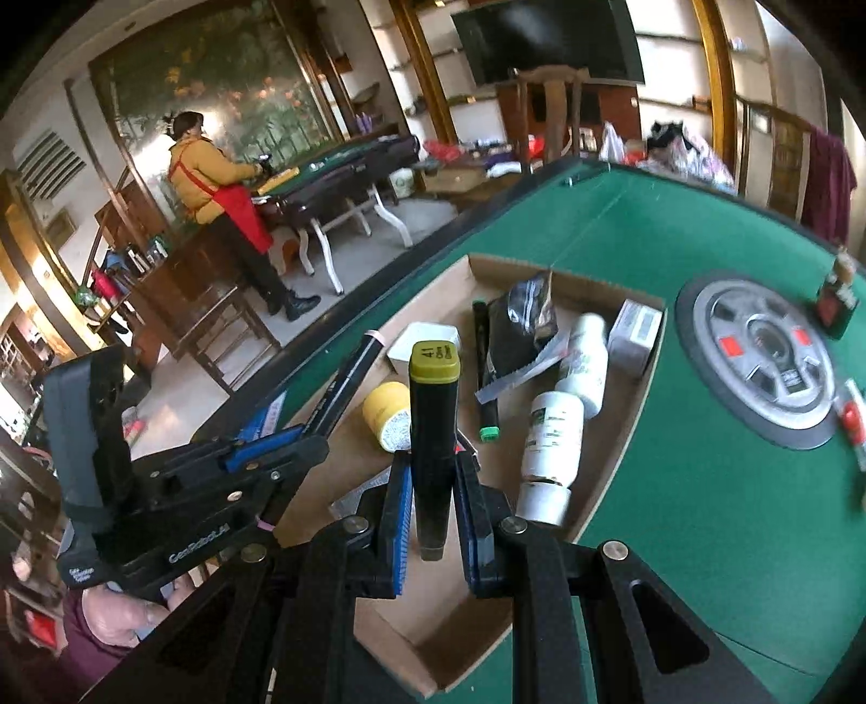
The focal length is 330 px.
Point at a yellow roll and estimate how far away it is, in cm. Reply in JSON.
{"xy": [387, 414], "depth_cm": 19.8}
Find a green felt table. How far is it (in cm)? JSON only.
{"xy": [676, 541], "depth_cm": 13.1}
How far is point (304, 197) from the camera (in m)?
1.298
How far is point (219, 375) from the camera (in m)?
1.695
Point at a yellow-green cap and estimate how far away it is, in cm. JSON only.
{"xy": [435, 364], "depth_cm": 8.9}
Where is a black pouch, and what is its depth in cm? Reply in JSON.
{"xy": [522, 325], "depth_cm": 21.3}
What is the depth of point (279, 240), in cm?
225.6
